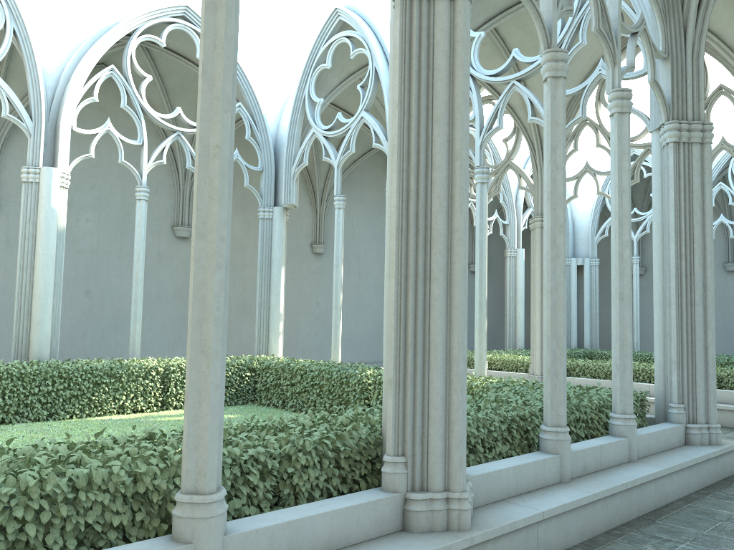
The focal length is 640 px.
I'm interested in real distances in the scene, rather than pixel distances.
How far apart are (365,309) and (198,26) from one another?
1104 centimetres

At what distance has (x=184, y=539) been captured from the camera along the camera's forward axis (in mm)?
2989

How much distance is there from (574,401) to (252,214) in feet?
44.1

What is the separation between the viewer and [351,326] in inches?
818

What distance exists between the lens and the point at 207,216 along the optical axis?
3153 mm

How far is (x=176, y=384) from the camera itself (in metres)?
11.0

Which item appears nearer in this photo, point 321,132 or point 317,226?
point 321,132

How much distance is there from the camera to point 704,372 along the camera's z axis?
7.23 m

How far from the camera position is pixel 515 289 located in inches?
779

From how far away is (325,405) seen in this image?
409 inches

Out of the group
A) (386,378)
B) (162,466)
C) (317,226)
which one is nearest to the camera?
(162,466)

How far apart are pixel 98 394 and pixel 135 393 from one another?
1.94 feet

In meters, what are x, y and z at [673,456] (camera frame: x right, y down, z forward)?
(3.10, 1.84, 6.44)

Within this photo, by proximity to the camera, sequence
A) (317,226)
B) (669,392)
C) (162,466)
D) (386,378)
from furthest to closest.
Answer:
(317,226), (669,392), (386,378), (162,466)

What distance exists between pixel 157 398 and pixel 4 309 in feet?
17.9

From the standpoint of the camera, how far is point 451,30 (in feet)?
14.0

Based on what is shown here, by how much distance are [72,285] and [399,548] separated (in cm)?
1329

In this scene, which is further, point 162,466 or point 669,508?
point 669,508

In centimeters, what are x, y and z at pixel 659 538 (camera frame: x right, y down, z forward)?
(230, 207, 500)

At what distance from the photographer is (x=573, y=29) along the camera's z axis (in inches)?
343

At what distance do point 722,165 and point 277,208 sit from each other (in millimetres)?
14160

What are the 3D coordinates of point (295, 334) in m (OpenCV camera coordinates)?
(-2.16, 1.79, 19.22)

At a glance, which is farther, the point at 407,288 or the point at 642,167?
the point at 642,167
